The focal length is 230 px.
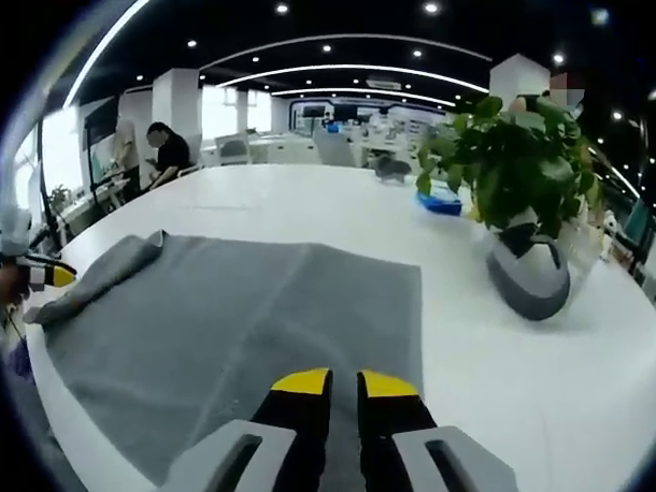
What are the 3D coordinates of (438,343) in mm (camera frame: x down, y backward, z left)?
(96, -194, -110)

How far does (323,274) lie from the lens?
0.29 metres

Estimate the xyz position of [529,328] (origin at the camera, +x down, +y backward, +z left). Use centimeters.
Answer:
(10.0, -19.2, -25.8)

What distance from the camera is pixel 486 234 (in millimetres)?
424

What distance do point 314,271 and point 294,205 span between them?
0.26 metres

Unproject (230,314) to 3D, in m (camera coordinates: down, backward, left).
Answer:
(0.073, -0.225, 0.107)

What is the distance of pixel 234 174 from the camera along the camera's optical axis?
0.87 metres

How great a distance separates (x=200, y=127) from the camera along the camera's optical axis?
11.263ft

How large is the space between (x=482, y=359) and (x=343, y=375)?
5.59 inches

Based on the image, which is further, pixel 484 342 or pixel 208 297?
pixel 208 297

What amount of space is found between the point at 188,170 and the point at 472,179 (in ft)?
7.53

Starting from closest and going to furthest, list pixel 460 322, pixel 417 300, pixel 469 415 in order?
pixel 469 415 < pixel 460 322 < pixel 417 300

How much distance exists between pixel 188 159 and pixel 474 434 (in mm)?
2519

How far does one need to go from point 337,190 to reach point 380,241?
0.30 m

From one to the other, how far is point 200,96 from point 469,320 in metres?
5.01

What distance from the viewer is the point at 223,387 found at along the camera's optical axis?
0.15m

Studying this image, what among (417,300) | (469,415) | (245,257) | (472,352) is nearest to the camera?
(469,415)

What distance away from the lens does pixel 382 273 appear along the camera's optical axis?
29.6cm

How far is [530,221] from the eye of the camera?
0.25m

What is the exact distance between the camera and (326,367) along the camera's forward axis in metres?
0.17

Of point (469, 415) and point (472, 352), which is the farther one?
point (472, 352)

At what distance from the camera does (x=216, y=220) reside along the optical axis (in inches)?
17.52

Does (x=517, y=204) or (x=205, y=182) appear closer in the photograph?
(x=517, y=204)
